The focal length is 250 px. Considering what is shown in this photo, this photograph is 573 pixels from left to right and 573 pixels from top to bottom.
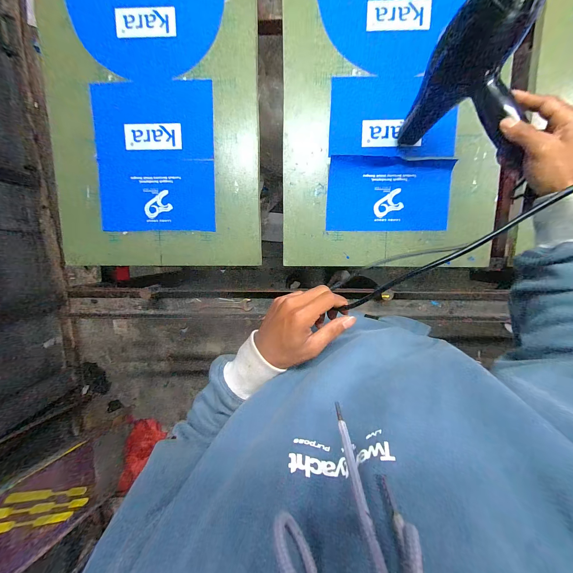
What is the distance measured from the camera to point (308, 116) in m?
0.50

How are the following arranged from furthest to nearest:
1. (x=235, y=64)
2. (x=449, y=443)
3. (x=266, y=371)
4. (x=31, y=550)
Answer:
(x=31, y=550) > (x=235, y=64) > (x=266, y=371) > (x=449, y=443)

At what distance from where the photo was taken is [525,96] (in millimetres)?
301

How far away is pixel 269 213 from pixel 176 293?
29.4cm

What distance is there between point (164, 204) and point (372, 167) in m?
0.45

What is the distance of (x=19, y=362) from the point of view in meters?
1.18

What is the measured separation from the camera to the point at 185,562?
0.554 feet

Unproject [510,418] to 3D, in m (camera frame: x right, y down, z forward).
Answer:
(0.180, 0.106, 0.198)

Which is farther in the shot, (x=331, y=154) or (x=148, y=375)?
(x=148, y=375)

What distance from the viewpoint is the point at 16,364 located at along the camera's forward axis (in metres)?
1.16

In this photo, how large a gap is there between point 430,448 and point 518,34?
45.0 cm

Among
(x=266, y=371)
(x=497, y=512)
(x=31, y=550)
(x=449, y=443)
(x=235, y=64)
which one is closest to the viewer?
(x=497, y=512)

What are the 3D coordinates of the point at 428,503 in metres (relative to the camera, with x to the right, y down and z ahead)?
(0.088, 0.135, 0.153)

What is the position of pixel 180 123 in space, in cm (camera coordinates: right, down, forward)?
(-22.1, -33.8, 51.3)

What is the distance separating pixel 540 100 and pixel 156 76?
0.66 m

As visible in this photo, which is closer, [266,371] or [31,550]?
[266,371]

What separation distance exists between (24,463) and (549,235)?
6.370ft

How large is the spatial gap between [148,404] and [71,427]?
36.4 centimetres

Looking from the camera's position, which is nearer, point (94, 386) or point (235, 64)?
point (235, 64)

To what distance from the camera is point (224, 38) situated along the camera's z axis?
48.7 centimetres

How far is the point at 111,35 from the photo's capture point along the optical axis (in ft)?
1.64

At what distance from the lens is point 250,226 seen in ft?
1.77

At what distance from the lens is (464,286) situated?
0.54 meters
